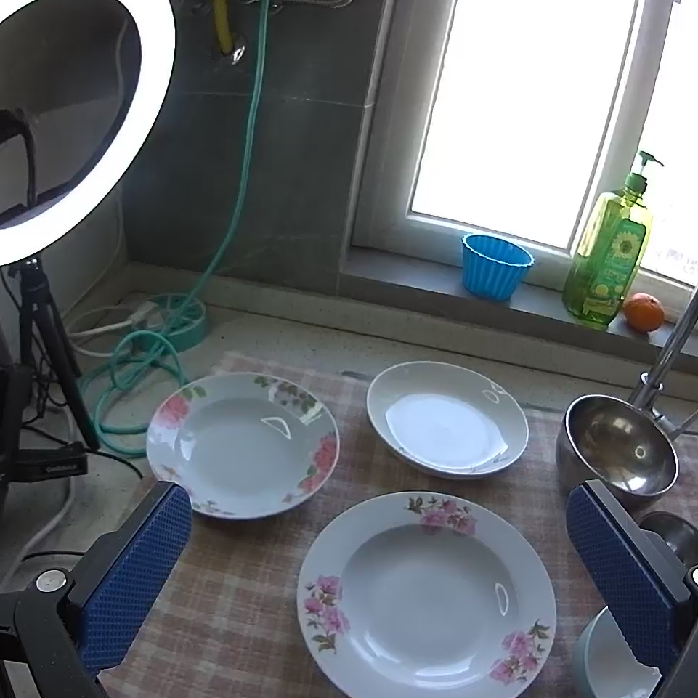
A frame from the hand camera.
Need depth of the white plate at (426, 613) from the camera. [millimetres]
approx. 307 mm
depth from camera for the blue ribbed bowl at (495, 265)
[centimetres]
approx. 60.7 cm
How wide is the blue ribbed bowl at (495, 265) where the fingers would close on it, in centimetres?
approx. 9.1 cm
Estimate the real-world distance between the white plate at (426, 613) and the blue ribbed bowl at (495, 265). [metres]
approx. 0.462 m
